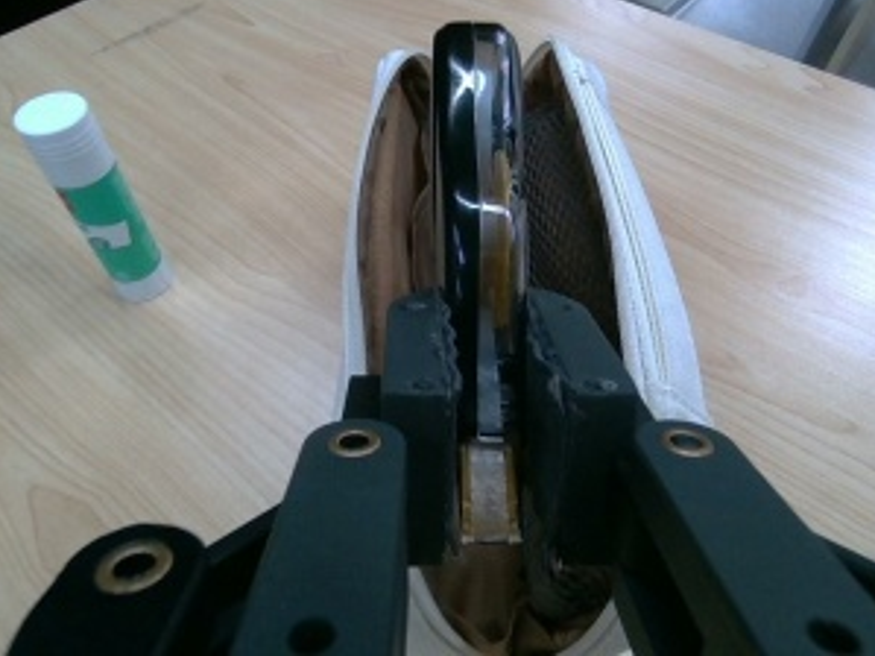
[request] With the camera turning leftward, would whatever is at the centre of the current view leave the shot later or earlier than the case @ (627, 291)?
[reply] Later.
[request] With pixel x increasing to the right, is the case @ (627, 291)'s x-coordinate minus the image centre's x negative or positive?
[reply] Positive.
